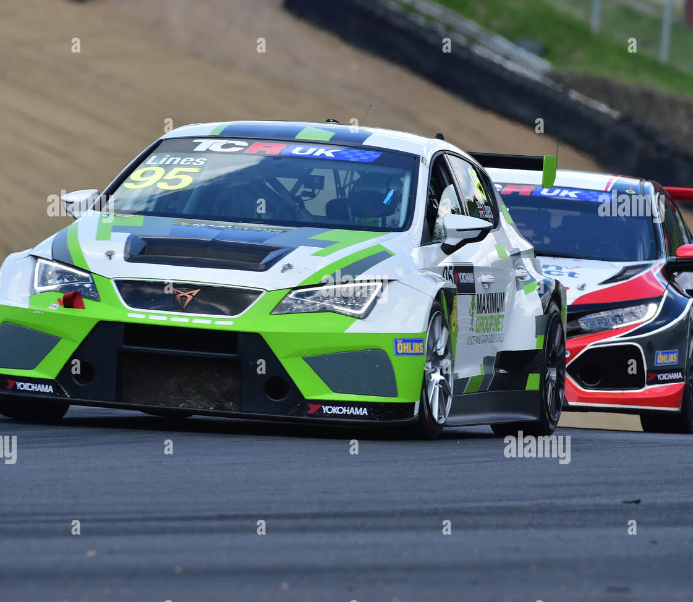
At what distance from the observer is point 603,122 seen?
2829cm

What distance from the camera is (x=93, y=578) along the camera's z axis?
4.67 meters

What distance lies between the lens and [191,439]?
7.97 meters

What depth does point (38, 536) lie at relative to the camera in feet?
17.3

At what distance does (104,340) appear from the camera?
7.94m

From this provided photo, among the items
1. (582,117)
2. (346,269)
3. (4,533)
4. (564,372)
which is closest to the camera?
(4,533)

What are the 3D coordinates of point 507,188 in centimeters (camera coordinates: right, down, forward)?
(117, -82, 1252)

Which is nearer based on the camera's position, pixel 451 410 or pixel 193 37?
pixel 451 410

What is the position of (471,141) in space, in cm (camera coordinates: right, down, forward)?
(199, -252, 2720)

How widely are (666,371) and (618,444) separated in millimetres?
2455

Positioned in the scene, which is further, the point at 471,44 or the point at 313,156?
the point at 471,44

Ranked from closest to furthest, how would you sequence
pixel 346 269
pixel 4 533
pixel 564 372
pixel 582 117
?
1. pixel 4 533
2. pixel 346 269
3. pixel 564 372
4. pixel 582 117

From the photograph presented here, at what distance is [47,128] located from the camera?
75.7ft

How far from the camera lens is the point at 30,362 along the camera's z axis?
26.6 ft

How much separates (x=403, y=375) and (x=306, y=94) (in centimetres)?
2033

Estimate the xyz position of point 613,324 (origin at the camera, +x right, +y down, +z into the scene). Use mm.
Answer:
(1787, 159, 11467)

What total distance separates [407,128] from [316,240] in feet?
63.0

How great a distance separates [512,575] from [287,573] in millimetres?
639

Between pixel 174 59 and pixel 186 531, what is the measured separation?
908 inches

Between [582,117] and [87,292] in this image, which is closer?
[87,292]

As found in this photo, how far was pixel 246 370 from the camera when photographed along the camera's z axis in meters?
7.84

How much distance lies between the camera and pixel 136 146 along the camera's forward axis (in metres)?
23.5

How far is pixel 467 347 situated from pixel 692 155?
64.2ft
